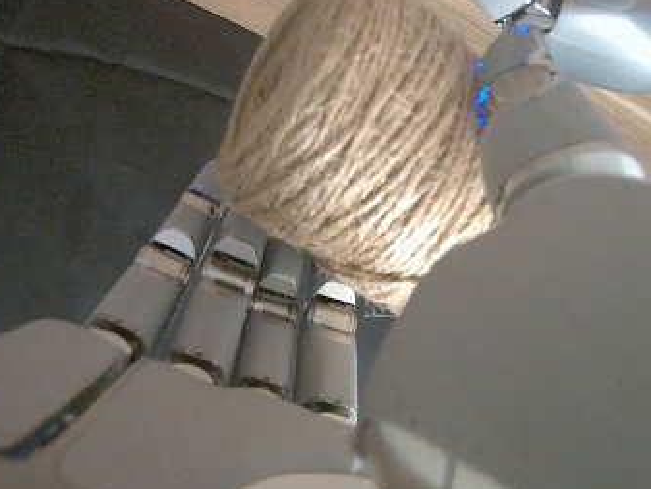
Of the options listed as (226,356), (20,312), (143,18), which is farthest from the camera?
(143,18)

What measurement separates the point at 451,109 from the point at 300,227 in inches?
1.71

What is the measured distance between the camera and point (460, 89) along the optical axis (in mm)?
106

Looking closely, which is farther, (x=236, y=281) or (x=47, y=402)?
(x=236, y=281)

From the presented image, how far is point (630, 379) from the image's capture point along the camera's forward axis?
0.159 ft

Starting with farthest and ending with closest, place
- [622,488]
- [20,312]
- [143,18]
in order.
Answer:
[143,18]
[20,312]
[622,488]

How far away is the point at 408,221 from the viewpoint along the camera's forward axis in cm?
11.0

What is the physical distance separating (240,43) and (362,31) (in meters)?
0.442

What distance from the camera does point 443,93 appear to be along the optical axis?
105 mm

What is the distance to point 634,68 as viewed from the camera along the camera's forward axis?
0.663ft

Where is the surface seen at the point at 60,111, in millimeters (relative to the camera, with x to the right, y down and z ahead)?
(-271, -124, 428)

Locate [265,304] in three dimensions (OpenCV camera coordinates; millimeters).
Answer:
(-17, 15, 114)

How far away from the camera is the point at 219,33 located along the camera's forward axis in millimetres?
489

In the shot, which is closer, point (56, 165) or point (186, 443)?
point (186, 443)

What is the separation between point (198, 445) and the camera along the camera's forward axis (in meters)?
0.059

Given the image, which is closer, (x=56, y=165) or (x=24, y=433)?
(x=24, y=433)

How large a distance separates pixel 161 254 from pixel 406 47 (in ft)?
0.245

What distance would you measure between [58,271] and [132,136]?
0.150 meters

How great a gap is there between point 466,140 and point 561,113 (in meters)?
0.022

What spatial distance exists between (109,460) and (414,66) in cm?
9.4

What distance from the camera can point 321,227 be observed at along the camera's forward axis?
0.111 metres

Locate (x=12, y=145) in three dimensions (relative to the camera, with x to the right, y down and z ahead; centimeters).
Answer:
(-31.2, -9.0, 41.0)

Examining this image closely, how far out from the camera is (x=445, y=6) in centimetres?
42.2
